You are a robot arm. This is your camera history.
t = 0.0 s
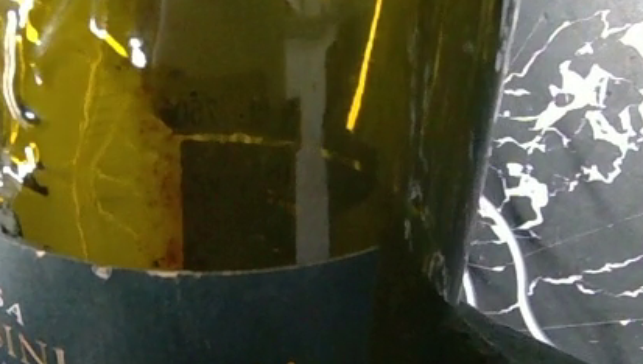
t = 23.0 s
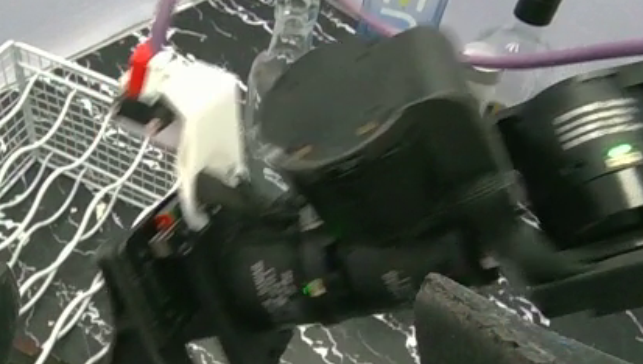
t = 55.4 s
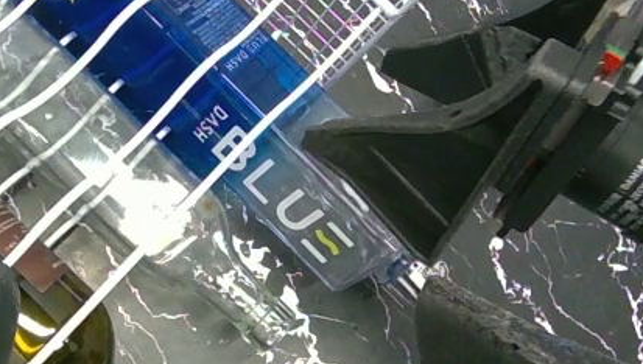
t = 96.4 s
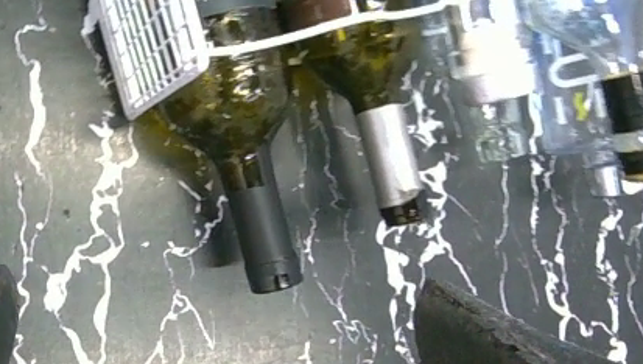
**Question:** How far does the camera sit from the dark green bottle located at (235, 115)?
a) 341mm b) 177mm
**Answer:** a) 341mm

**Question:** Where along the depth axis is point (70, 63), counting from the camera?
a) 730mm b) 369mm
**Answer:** b) 369mm

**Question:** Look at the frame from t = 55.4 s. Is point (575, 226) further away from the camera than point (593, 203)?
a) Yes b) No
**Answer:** a) Yes

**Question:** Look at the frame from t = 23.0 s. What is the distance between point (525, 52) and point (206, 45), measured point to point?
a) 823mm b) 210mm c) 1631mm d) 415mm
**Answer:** d) 415mm

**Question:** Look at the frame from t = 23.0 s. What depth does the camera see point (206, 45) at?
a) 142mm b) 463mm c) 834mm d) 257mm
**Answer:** c) 834mm

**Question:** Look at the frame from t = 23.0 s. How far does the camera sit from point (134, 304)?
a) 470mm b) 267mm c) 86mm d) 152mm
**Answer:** b) 267mm

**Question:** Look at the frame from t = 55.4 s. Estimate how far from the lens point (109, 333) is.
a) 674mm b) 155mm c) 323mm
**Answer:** c) 323mm

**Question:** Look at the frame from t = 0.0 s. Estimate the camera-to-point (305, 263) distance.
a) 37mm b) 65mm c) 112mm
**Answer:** b) 65mm

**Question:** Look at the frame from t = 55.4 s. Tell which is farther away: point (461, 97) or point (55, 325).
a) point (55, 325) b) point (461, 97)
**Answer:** b) point (461, 97)

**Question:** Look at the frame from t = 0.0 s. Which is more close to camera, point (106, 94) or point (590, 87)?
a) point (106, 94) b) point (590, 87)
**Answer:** a) point (106, 94)

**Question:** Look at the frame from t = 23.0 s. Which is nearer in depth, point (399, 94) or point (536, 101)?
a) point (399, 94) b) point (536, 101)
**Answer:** a) point (399, 94)

